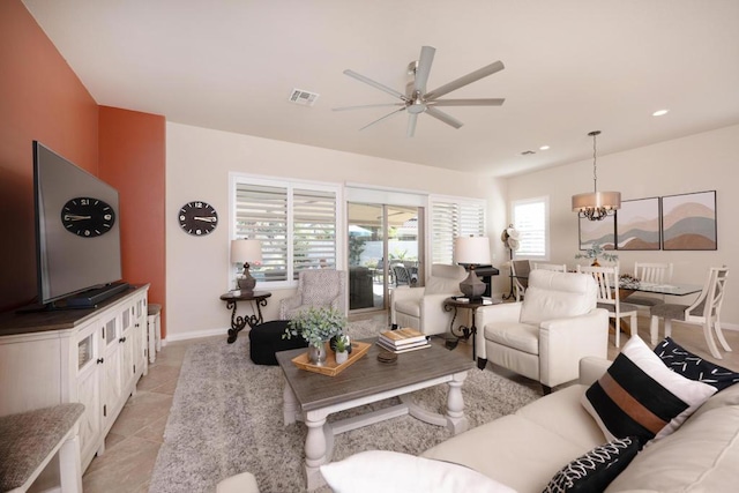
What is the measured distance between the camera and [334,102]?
11.0 ft

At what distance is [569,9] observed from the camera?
81.0 inches

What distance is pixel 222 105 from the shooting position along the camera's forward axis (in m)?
3.44

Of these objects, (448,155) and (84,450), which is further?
(448,155)

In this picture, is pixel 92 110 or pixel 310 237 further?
pixel 310 237

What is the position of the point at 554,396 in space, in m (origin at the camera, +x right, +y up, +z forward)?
(0.95, -0.77, 1.55)

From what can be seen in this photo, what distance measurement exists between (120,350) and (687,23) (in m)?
4.77

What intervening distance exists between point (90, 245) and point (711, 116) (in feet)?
21.9

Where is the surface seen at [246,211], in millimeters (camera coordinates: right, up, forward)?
(-1776, 500, 4359)

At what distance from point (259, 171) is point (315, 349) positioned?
3.31m

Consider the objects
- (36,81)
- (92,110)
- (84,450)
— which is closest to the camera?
(84,450)

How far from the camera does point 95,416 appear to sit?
174cm

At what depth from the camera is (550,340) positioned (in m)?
2.29

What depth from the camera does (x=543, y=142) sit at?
470cm

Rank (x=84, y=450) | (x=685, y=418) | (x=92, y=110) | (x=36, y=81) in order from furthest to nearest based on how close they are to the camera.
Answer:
(x=92, y=110) > (x=36, y=81) > (x=84, y=450) > (x=685, y=418)

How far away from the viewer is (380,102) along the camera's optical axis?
333 centimetres

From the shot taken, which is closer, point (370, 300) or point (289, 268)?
point (289, 268)

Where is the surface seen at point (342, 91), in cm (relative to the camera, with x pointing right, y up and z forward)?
(-28, 160, 312)

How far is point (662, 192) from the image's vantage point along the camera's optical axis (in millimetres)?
4680

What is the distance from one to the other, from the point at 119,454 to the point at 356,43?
3.25 metres

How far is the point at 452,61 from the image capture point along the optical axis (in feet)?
8.59

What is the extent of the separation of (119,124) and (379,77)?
10.1 feet

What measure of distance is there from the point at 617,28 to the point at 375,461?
3.20m
